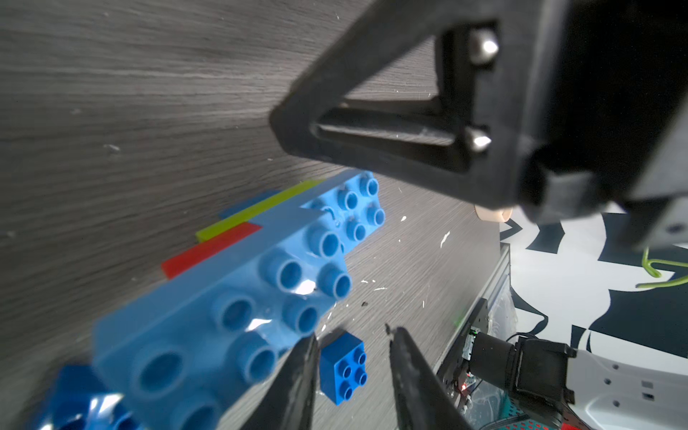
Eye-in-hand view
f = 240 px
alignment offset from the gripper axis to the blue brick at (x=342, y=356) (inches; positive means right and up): [-0.2, -3.3]
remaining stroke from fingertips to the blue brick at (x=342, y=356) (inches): 2.0
